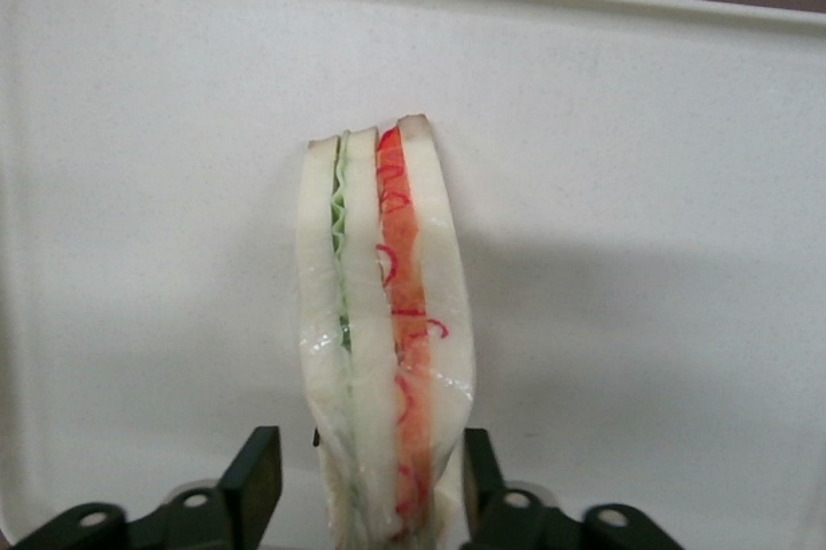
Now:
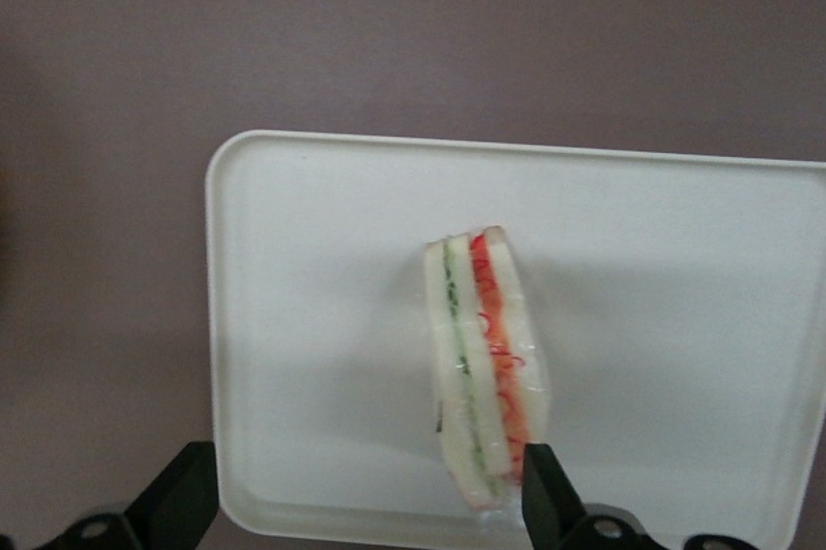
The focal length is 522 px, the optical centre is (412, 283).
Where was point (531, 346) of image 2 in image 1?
[459, 305]
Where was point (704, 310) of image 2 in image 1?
[730, 265]
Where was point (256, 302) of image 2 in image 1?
[48, 227]
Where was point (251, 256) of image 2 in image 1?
[35, 153]
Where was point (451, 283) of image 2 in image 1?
[338, 200]
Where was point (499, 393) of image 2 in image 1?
[396, 381]
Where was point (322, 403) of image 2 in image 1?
[157, 386]
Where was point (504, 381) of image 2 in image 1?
[408, 360]
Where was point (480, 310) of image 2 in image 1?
[381, 242]
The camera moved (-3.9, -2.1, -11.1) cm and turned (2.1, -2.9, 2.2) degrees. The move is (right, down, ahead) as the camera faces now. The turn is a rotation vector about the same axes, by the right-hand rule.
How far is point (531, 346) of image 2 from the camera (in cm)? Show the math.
Match in image 1: (459, 305)
Lens distortion: small
With the camera's turn undone = (459, 305) rotated by (-2.1, 2.9, -2.2) degrees = (487, 322)
Parallax in x = 487 - 531 = -44 px
Pixels from centre = 487 - 412 = 75 px
Depth = (focal length · move right - pixels from centre · move ahead) / parallax = (522 · (-3.9) - 75 · (-11.1)) / (-44) = (-2035.8 - (-832.5)) / (-44) = -1203.3 / (-44) = 27.3 cm
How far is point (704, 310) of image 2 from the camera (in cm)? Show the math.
Match in image 1: (730, 265)
Lens distortion: small
With the camera's turn undone = (730, 265) rotated by (-2.1, 2.9, -2.2) degrees = (766, 271)
Parallax in x = 766 - 704 = 62 px
Pixels from centre = 766 - 412 = 354 px
Depth = (focal length · move right - pixels from centre · move ahead) / parallax = (522 · (-3.9) - 354 · (-11.1)) / 62 = (-2035.8 - (-3929.4)) / 62 = 1893.6 / 62 = 30.5 cm
